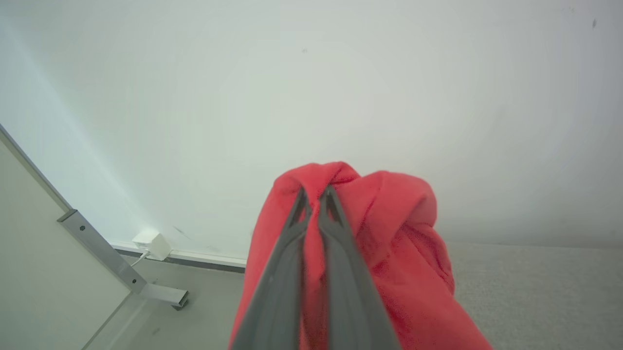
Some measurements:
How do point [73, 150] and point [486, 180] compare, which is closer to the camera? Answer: point [486, 180]
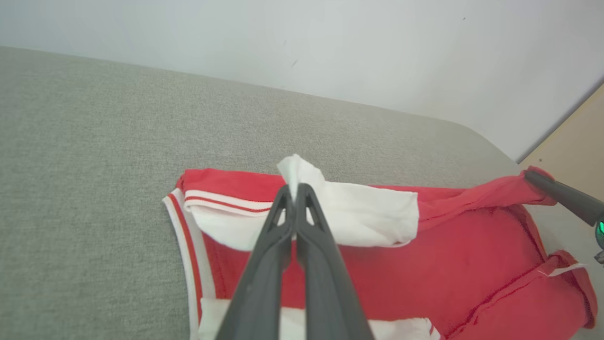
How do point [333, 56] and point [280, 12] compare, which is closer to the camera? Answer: point [280, 12]
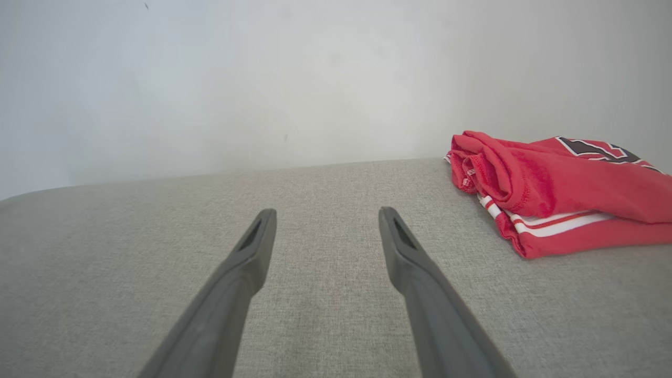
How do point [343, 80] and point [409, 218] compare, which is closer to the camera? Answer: point [409, 218]
